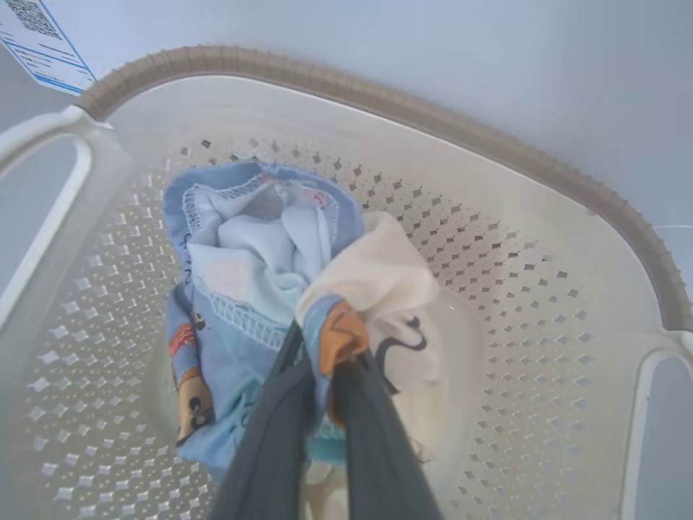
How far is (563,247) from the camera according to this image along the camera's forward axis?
0.188m

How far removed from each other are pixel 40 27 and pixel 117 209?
0.121 meters

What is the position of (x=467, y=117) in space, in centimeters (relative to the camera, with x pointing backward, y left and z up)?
(-16.4, -5.6, 6.6)

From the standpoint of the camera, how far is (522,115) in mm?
155

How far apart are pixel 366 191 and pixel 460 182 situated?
0.055 meters

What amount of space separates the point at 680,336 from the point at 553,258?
2.53 inches

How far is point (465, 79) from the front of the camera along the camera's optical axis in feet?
0.480

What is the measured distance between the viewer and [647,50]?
0.114 metres

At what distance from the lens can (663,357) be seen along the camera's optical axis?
0.514ft

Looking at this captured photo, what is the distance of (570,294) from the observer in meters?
0.199

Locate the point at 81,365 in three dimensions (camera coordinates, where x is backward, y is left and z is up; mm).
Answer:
(-168, 130, -52)

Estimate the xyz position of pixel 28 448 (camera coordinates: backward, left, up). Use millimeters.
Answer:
(-134, 127, -76)

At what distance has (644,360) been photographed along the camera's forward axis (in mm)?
162

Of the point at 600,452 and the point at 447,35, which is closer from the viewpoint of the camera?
the point at 447,35

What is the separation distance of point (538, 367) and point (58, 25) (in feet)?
1.099

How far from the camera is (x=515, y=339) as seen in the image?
23.9 cm

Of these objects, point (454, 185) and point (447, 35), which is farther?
point (454, 185)

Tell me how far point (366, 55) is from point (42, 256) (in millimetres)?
159

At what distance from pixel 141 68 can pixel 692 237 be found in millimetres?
297

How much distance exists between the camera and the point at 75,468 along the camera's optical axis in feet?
0.487

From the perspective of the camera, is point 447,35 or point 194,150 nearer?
point 447,35
